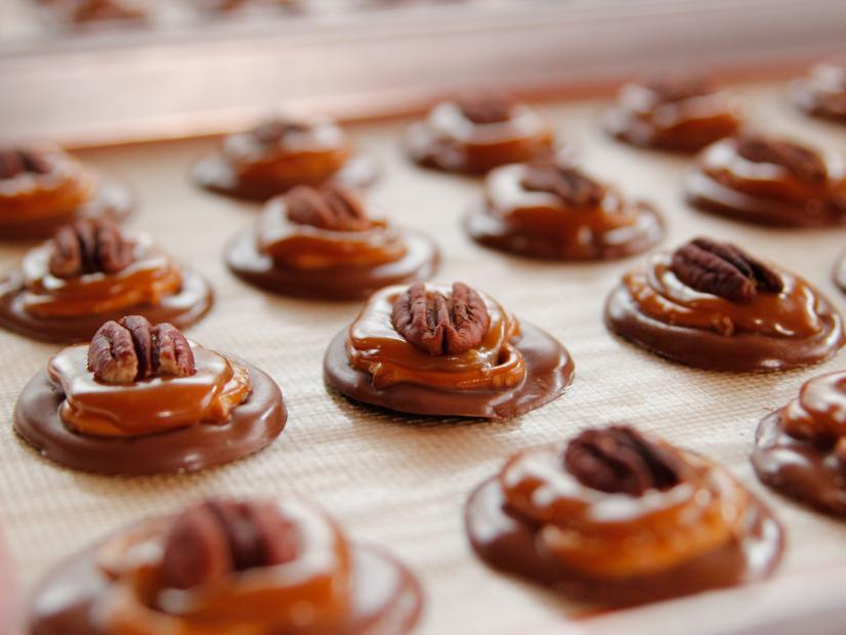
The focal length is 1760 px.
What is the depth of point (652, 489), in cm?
30.7
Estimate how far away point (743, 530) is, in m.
0.309
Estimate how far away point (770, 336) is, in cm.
38.5
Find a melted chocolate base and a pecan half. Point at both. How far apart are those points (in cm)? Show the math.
Melted chocolate base: pixel (568, 582), depth ≈ 29.8 cm
Pecan half: pixel (223, 542), depth ≈ 28.4 cm
Gap in the image plane ≈ 5.8 cm
Depth gap = 29.8 - 28.4 = 1.4 cm
Distance = sqrt(gap in the image plane^2 + depth gap^2) = sqrt(5.8^2 + 1.4^2) = 6.0 cm
